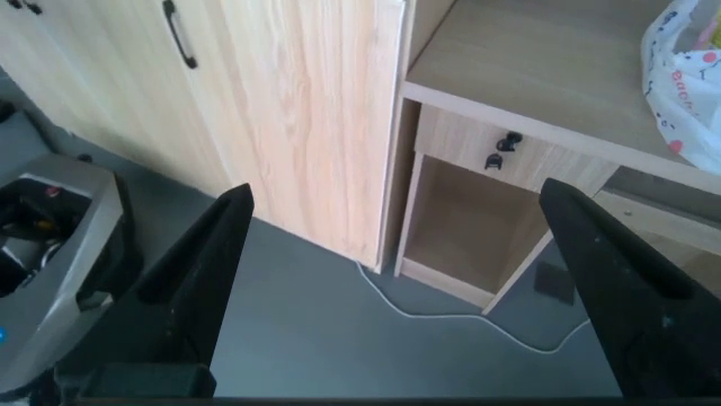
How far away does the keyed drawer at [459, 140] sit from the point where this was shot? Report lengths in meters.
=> Around 0.588 m.
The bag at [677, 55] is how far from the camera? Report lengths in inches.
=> Estimated at 17.4 in.
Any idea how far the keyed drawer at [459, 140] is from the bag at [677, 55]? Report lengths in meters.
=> It's about 0.274 m.
